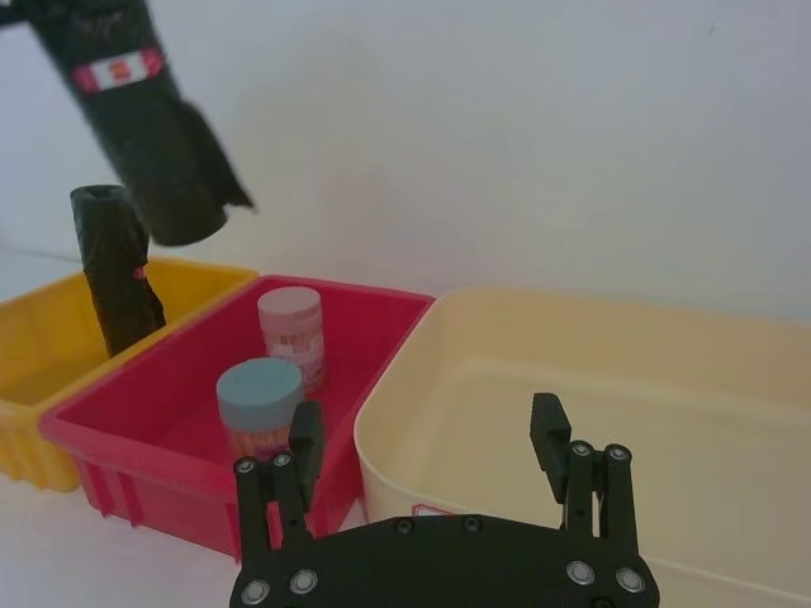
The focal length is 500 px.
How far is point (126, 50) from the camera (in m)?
0.210
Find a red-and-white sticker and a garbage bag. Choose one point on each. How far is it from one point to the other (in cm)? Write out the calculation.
Red-and-white sticker: pixel (110, 72), depth ≈ 21.1 cm
Garbage bag: pixel (114, 241), depth ≈ 40.3 cm
Difference across the image ≈ 12.1 cm
Depth difference = 40.3 − 21.1 = 19.2 cm
Distance = √(difference across the image² + depth difference²) = √(12.1² + 19.2²) = 22.7 cm
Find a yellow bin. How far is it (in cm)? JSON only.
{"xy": [52, 341], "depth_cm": 44.5}
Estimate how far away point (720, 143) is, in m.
0.401
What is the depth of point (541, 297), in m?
0.431
